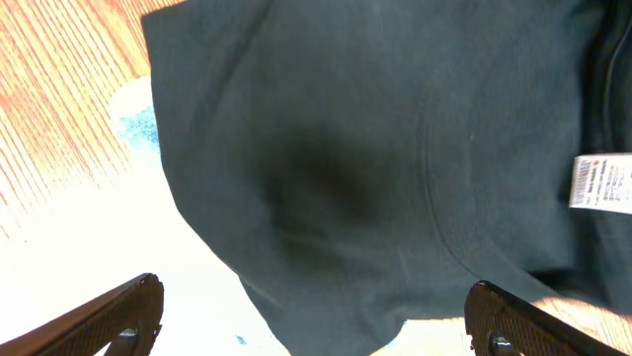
the black garment at x=378, y=124 separation from fingertips: 99 mm
